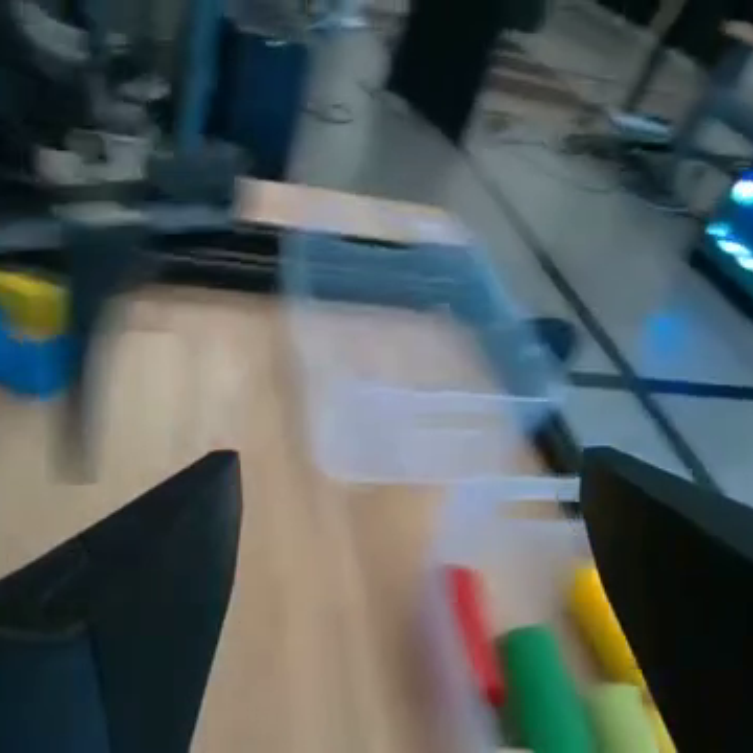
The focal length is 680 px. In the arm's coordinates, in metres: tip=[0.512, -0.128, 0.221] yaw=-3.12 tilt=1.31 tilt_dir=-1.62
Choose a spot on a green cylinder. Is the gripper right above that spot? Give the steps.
Green cylinder: at (546, 714)
Where the gripper would land: below the picture
Offset right in the picture ≈ 0.120 m
Offset up in the picture ≈ 0.065 m
Picture right, in the arm's axes = (cos(yaw), sin(yaw)) = (cos(-3.12), sin(-3.12)) = (-1.000, -0.022)
Picture up, in the arm's axes = (-sin(yaw), cos(yaw)) = (0.022, -1.000)
Move = offset right * picture right + offset up * picture up = 0.120 * (-1.000, -0.022) + 0.065 * (0.022, -1.000) = (-0.119, -0.068) m
Target = tip + move = (0.512, -0.128) + (-0.119, -0.068) = (0.393, -0.196) m
Distance to move = sqrt((-0.119)^2 + (-0.068)^2) = 0.137 m
Lined up (within 0.02 m)? 0.137 >= 0.02, so no
